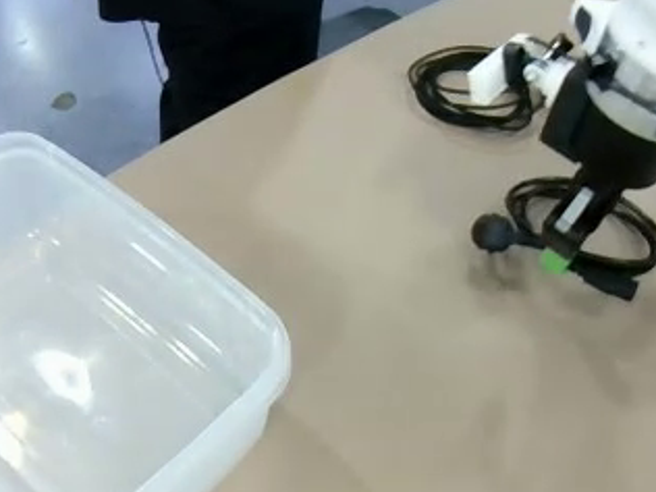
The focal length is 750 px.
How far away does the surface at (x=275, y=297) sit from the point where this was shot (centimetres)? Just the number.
63

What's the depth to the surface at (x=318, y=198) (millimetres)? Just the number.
705

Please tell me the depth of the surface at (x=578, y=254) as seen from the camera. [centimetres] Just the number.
57

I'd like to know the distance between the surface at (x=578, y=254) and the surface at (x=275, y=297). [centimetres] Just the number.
25

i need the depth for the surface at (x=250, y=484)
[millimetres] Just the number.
517

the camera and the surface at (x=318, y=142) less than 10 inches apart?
nope

